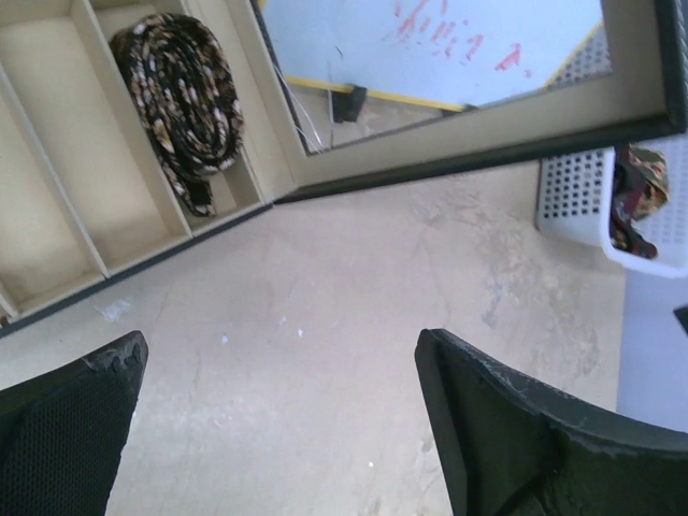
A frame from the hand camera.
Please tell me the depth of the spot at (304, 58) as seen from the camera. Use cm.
Somewhere near 36.0 centimeters.
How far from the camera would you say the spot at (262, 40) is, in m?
Its depth is about 0.308 meters.
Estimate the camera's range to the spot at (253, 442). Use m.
Maybe 0.383 meters.
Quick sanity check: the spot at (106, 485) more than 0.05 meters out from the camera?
yes
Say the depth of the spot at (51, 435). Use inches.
3.5 inches from the camera.
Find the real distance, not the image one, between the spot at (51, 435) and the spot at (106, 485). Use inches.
Estimated: 1.4 inches.
